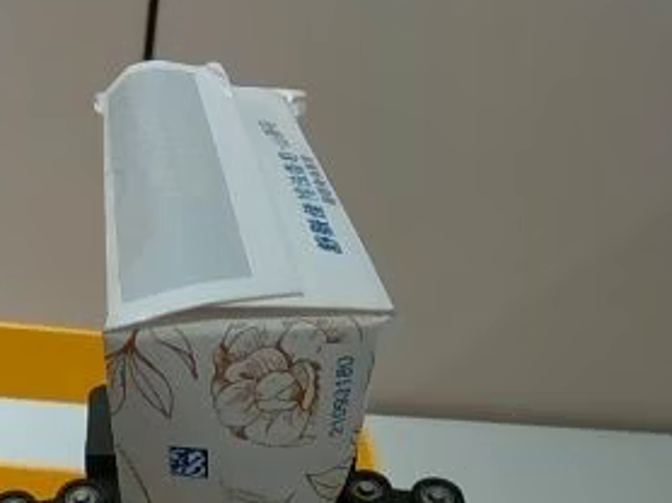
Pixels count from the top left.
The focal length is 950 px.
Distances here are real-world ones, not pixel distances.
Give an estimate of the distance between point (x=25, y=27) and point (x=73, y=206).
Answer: I get 3.3 inches.
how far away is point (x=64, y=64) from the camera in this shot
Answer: Looks like 15.3 inches.
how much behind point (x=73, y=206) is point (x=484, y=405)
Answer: Something like 4.3 inches.
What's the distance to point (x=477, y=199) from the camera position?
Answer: That's 18.2 inches.
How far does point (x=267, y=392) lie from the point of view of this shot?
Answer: 5.0 inches or so.
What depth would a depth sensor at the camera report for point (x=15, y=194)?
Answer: Maybe 16.3 inches.
